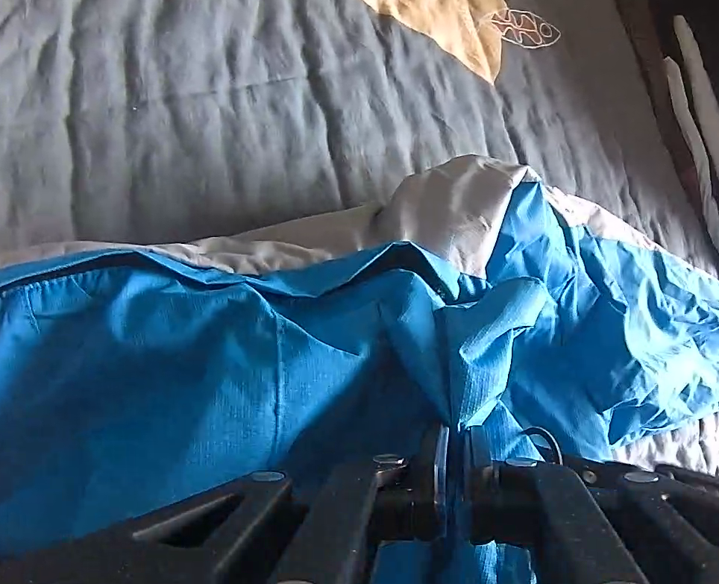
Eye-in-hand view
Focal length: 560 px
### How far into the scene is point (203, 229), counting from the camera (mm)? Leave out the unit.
312

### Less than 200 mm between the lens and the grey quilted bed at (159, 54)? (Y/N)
N.

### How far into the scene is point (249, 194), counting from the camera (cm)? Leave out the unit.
33.0

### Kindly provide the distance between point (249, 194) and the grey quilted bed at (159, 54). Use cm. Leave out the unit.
11.2

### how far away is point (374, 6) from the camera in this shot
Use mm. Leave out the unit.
412

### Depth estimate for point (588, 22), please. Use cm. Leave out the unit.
56.7

